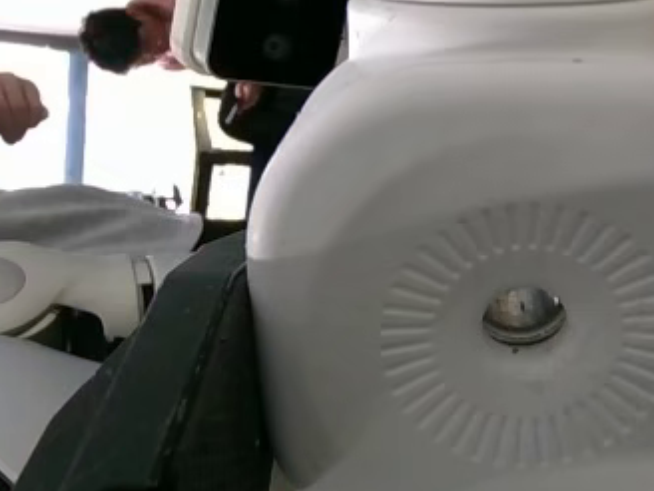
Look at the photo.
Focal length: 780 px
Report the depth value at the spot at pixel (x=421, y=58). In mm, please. The depth is 73 millimeters.
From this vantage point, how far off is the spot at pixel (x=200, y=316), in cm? Its depth is about 7.8 centimeters.
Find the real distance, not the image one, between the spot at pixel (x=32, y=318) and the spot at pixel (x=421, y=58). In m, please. Roughly 0.315 meters in a straight line.
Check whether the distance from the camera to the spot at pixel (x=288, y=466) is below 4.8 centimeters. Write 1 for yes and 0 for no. 0
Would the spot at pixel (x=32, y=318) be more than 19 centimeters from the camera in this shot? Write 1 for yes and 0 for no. 1
